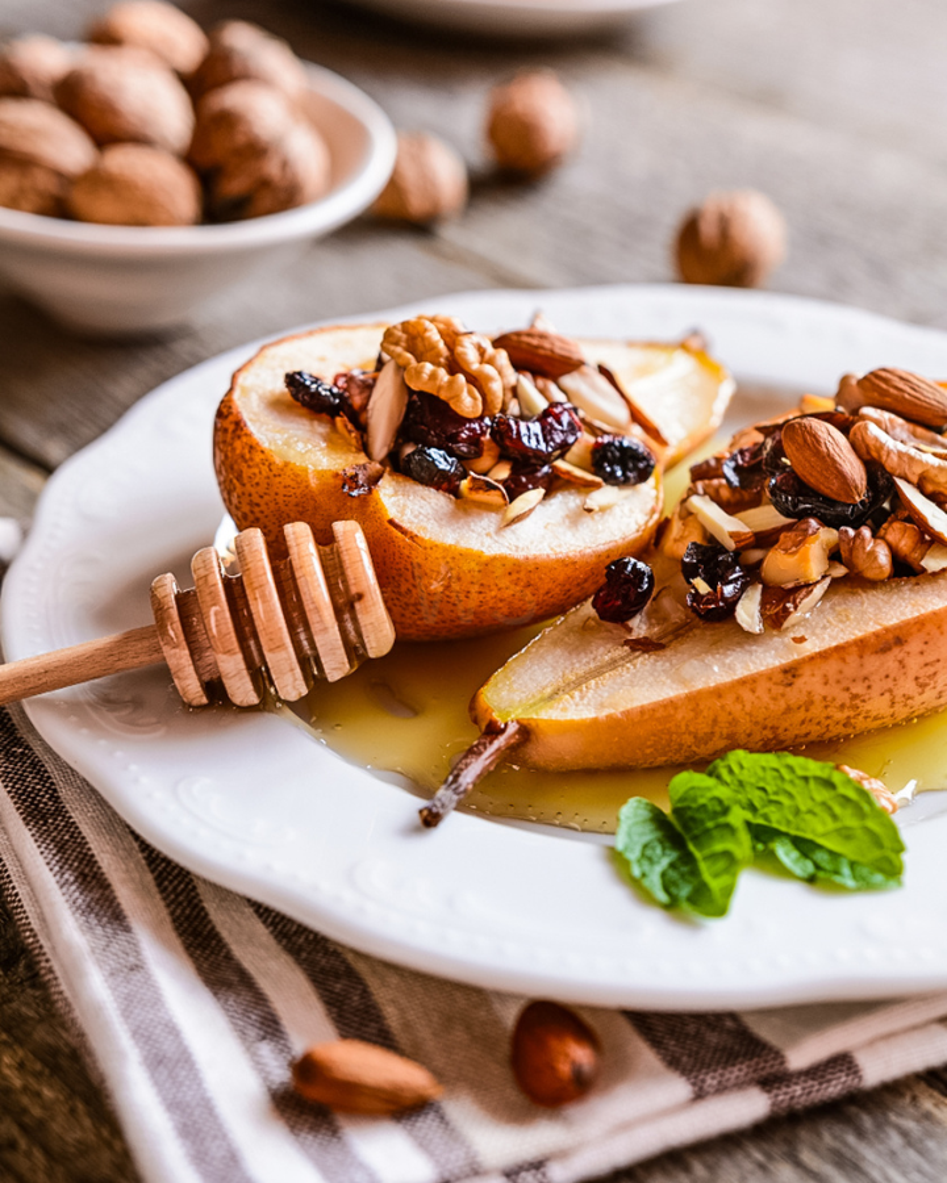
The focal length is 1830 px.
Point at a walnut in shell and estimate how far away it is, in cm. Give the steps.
Location: (128, 99)
Endpoints: (67, 74), (192, 126)
Size in pixels = sqrt((192 - 67)^2 + (126 - 74)^2) = 135 px
Real size: about 3.2 cm
Distance = focal length * real size / size in pixels = 1830 * 3.2 / 135 = 43.4 cm
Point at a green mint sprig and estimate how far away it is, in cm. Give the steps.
Location: (758, 826)
Endpoints: (616, 839), (892, 820)
Size in pixels = sqrt((892 - 616)^2 + (839 - 820)^2) = 277 px
Real size: about 4.5 cm
Distance = focal length * real size / size in pixels = 1830 * 4.5 / 277 = 29.7 cm
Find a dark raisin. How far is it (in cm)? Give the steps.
Location: (825, 506)
Endpoints: (770, 498), (887, 498)
Size in pixels = 887 - 770 = 117 px
Real size: about 2.1 cm
Distance = focal length * real size / size in pixels = 1830 * 2.1 / 117 = 32.8 cm
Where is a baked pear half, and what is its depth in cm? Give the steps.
Location: (463, 459)
Endpoints: (215, 455), (708, 435)
Size in pixels = sqrt((708 - 215)^2 + (455 - 435)^2) = 493 px
Real size: about 9.3 cm
Distance = focal length * real size / size in pixels = 1830 * 9.3 / 493 = 34.5 cm
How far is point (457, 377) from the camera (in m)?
0.34
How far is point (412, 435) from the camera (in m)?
0.34
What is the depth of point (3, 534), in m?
0.36
